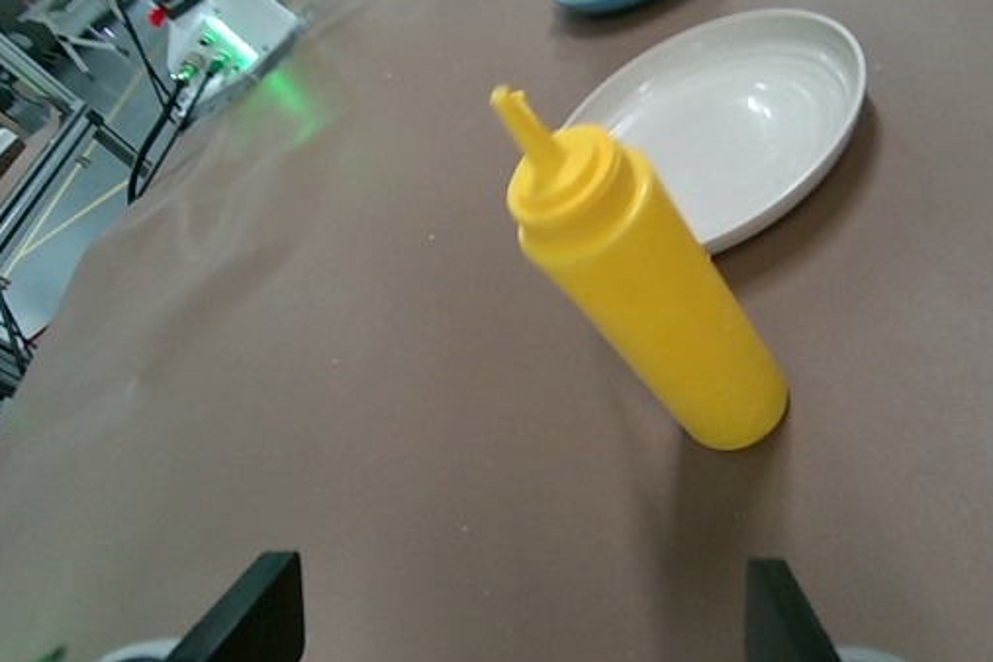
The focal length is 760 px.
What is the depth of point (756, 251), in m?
0.37
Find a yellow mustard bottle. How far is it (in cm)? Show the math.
Pixel: (604, 230)
Edges: (572, 299), (686, 227)
Apparent size = sqrt((686 - 572)^2 + (299 - 227)^2) = 135 px
True size ≈ 4.2 cm
Depth = focal length * true size / apparent size = 760 * 4.2 / 135 = 23.6 cm
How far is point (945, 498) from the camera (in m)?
0.26
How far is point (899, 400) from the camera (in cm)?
28.7
